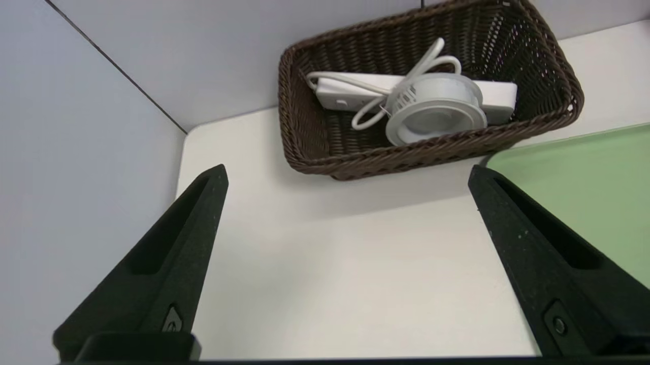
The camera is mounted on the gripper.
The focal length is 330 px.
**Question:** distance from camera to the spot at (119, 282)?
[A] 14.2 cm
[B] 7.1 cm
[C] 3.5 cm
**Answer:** [B] 7.1 cm

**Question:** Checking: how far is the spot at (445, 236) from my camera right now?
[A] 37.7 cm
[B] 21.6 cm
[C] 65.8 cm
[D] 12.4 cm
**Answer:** [A] 37.7 cm

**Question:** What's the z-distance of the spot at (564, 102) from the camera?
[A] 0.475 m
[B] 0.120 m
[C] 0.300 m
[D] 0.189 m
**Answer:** [C] 0.300 m

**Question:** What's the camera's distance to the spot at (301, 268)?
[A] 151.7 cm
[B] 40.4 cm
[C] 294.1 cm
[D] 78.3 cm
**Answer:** [B] 40.4 cm

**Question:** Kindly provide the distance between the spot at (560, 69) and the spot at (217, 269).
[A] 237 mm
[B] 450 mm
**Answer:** [B] 450 mm

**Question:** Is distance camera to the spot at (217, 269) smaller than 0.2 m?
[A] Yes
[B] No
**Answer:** [B] No

